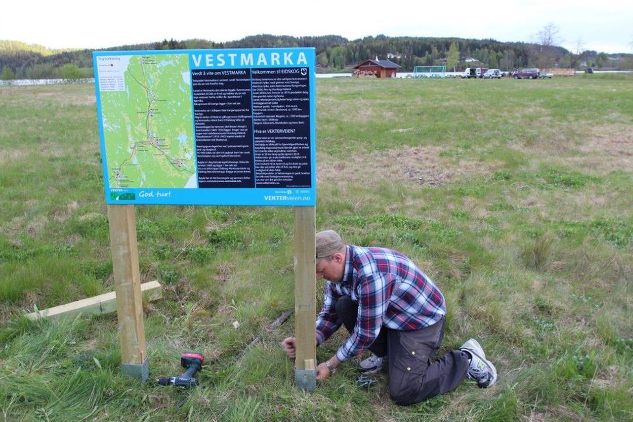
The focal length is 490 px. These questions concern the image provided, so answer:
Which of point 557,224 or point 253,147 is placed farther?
point 557,224

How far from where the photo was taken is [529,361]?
3.74 meters

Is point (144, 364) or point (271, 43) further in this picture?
point (271, 43)

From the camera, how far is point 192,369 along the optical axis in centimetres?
349

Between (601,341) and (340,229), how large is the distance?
11.7ft

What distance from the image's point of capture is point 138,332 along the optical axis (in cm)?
344

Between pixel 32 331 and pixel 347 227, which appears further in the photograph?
pixel 347 227

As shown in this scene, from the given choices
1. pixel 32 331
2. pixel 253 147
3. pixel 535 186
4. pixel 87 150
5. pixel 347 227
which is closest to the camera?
pixel 253 147

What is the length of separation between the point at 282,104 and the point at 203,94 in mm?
509

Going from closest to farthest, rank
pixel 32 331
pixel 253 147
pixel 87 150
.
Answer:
1. pixel 253 147
2. pixel 32 331
3. pixel 87 150

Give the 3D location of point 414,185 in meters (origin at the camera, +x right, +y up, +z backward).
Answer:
(2.00, 0.53, -9.97)

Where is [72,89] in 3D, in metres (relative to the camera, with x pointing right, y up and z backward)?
(-20.20, 10.10, -40.41)

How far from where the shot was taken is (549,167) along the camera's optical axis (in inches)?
442

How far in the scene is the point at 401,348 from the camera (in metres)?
3.43

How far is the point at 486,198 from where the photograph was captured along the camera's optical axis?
8901 millimetres

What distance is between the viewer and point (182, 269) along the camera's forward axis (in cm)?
531

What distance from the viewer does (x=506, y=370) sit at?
3633mm

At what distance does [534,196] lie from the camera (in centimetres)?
887

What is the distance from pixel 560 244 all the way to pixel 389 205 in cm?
298

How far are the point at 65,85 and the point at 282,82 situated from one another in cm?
5409

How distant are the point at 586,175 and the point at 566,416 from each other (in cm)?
865

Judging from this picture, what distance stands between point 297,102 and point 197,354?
6.47ft

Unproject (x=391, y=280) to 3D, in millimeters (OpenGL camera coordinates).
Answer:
(510, -470, -3305)
